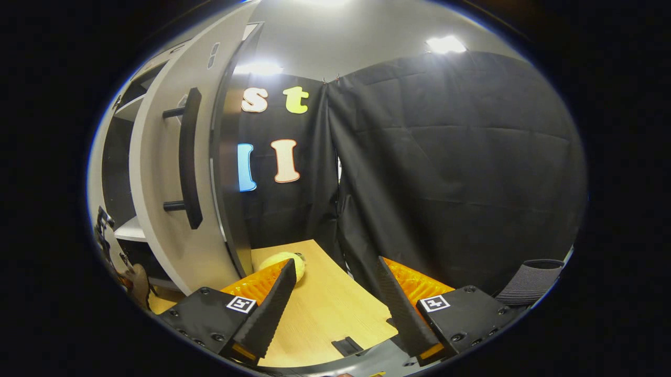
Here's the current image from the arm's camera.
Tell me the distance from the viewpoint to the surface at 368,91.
Looks like 0.814 m.
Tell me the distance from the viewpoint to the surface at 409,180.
Looks like 0.689 m.
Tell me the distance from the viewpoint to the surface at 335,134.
Looks like 1.055 m.
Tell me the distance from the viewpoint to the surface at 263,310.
Looks like 0.062 m.
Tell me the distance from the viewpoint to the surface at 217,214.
Looks like 0.288 m.
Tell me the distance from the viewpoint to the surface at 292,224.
Looks like 1.067 m.
